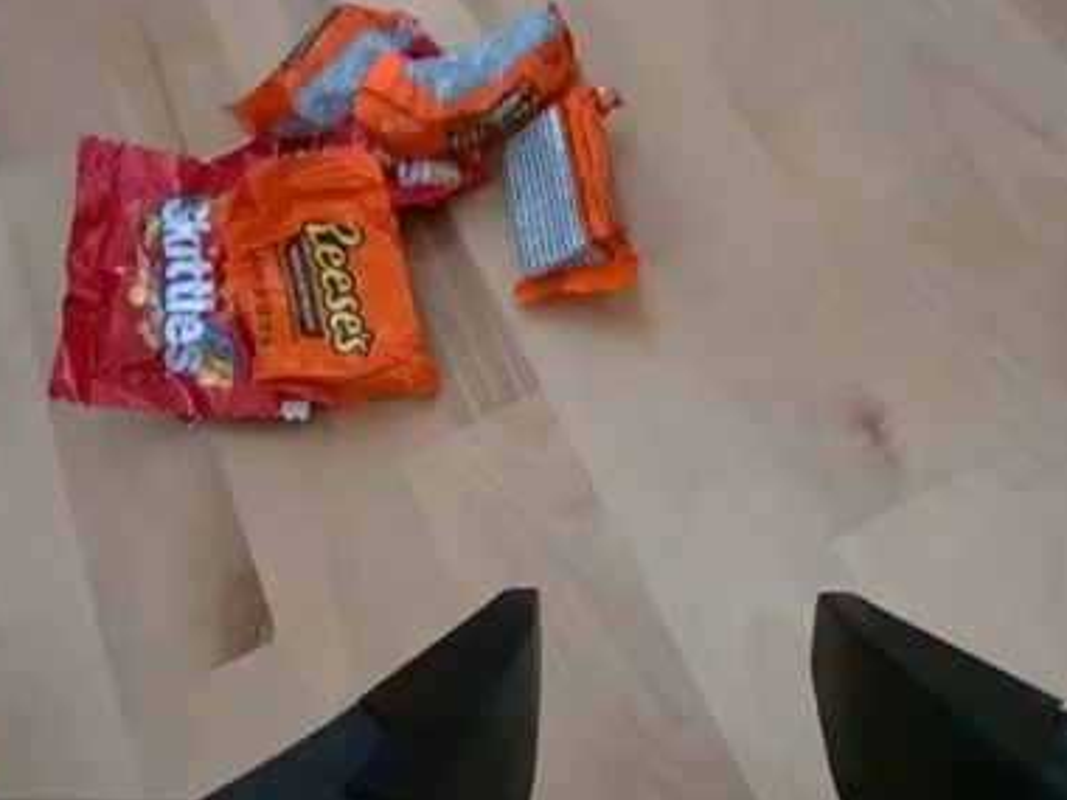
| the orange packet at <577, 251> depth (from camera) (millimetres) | 252 |
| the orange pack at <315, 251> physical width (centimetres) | 5 |
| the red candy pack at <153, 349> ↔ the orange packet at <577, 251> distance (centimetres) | 12 |
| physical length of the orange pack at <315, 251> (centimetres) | 7 |
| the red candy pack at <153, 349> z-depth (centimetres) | 26 |
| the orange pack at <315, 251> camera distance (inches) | 10 |
